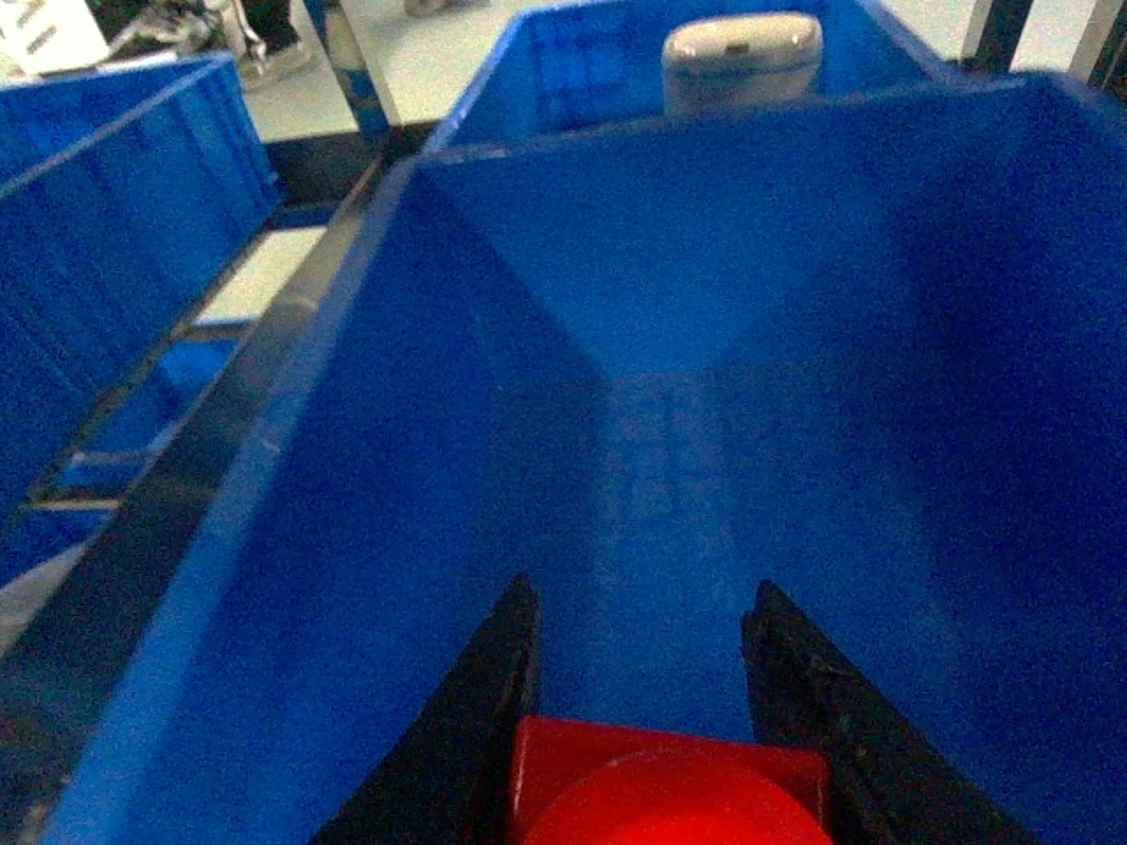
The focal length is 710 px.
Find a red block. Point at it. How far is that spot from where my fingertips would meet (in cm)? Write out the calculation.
Where the fingertips would meet: pixel (636, 597), depth ≈ 10.1 cm
Red block: pixel (668, 794), depth ≈ 6.6 cm
Forward = object depth - fingertip depth = 6.6 - 10.1 = -3.5 cm
Right of the fingertips ≈ 0.0 cm
Down from the fingertips ≈ 1.1 cm
Straight-line distance = √(forward² + right² + down²) = √((-3.5)² + 0.0² + 1.1²) = 3.7 cm
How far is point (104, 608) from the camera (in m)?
0.389
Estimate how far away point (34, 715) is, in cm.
34.0
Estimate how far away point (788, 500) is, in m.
0.398
